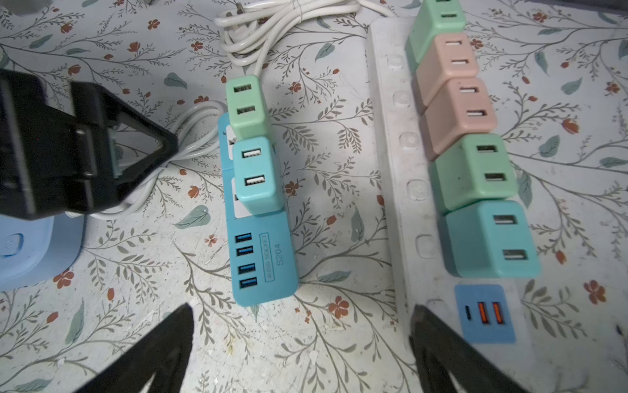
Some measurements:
Operator: Going by depth from the camera, is the point at (298, 119) the nearer one relative to the point at (95, 121)?
A) Yes
B) No
Robot: B) No
Operator: whats closer to the camera the point at (176, 379) or the point at (61, 176)
A) the point at (176, 379)
B) the point at (61, 176)
Robot: A) the point at (176, 379)
Operator: The point at (131, 313) is how far from the camera?
A) 186 mm
B) 358 mm
C) 97 mm
Robot: A) 186 mm
Operator: How far from the camera would you say the point at (92, 168) is?
A) 597 mm
B) 273 mm
C) 125 mm
D) 1306 mm
Robot: C) 125 mm
Operator: How far off is the point at (300, 64) from whoever took this picture?
A) 456 mm
B) 150 mm
C) 86 mm
D) 262 mm
Robot: D) 262 mm
Operator: Measure how far the point at (298, 119) and the point at (300, 64) are from each other.
A) 72 mm
B) 150 mm
Robot: A) 72 mm
Operator: From the point at (61, 176), how far is the point at (131, 313)?
A) 125 mm
B) 512 mm
C) 253 mm
D) 1035 mm
Robot: A) 125 mm
Operator: How far do you reckon the point at (176, 379) is from the point at (95, 121)?
A) 132 mm
B) 248 mm
C) 70 mm
Robot: A) 132 mm
